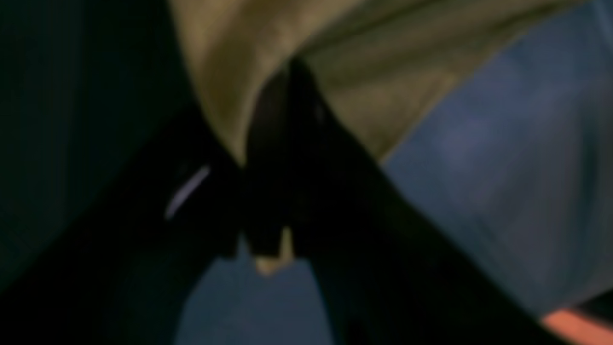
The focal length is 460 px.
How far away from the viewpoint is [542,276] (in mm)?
225

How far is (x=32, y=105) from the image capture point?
12.9 cm

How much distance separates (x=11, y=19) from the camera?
123 millimetres

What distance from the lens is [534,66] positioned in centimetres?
20.7

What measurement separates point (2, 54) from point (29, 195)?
0.042 meters

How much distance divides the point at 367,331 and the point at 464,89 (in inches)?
5.69

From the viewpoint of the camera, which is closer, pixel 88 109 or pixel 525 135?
pixel 88 109

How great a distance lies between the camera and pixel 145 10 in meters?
0.138

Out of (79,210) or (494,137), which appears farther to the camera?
(494,137)

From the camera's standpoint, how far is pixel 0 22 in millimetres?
122

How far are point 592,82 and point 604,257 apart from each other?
0.086 metres

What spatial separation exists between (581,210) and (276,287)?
0.154m

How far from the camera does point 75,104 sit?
133 millimetres

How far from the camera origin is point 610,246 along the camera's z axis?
243mm

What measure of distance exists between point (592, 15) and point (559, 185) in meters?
0.079

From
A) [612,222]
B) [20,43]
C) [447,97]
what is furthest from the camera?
[612,222]

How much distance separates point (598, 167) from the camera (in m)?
0.232

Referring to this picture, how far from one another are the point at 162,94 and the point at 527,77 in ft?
0.510

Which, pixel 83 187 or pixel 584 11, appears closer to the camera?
pixel 83 187

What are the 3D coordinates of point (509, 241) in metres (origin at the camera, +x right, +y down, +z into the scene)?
(0.087, 0.029, 0.214)

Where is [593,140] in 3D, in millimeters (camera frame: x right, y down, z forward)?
(134, -16, 229)

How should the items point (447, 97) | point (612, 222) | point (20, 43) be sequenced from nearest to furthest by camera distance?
point (20, 43)
point (447, 97)
point (612, 222)

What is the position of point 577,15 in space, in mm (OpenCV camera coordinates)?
(121, -71, 213)
